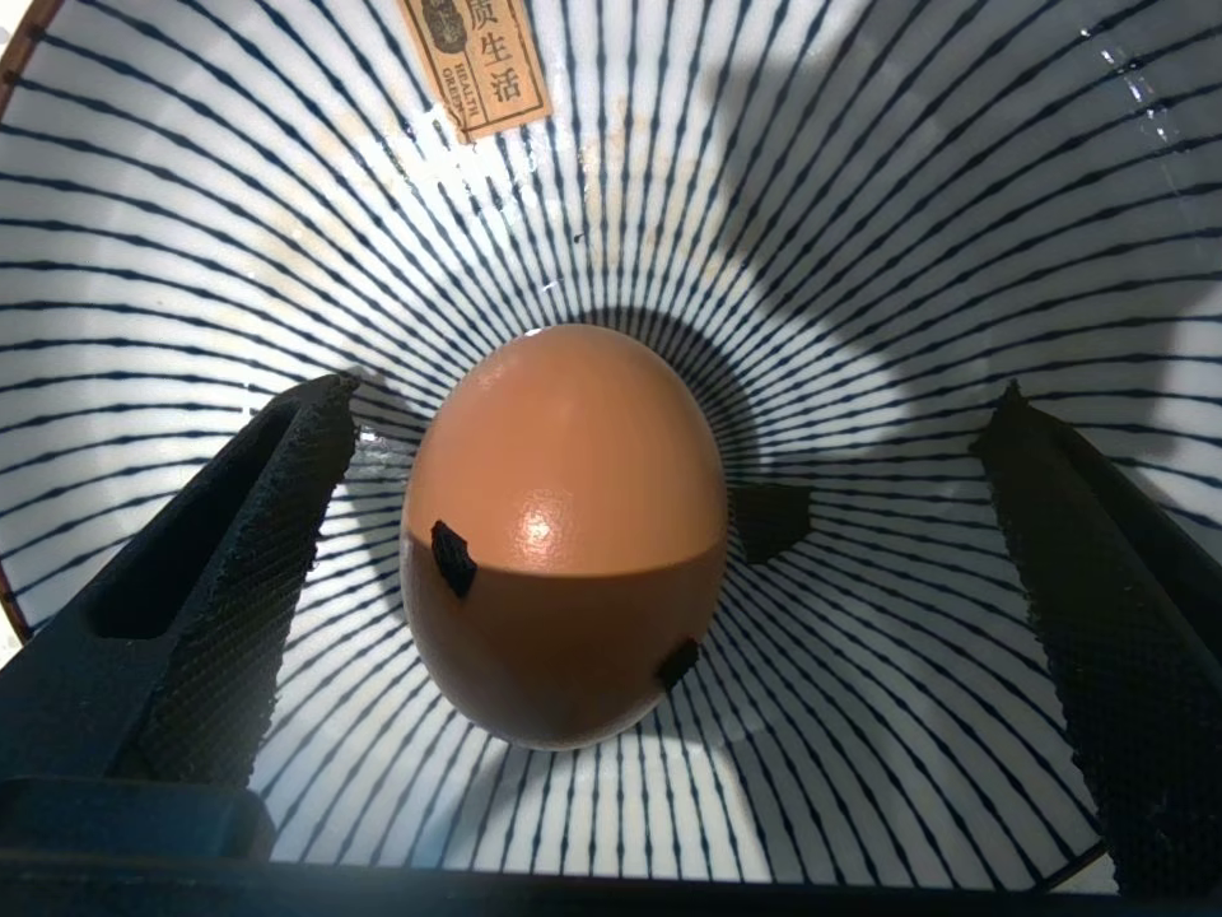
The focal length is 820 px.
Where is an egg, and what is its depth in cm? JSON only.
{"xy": [564, 504], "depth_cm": 8.7}
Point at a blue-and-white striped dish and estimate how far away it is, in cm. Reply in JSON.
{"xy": [904, 205], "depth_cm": 10.9}
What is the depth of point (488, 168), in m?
0.111
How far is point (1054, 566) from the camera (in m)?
0.098
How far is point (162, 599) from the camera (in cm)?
8.3
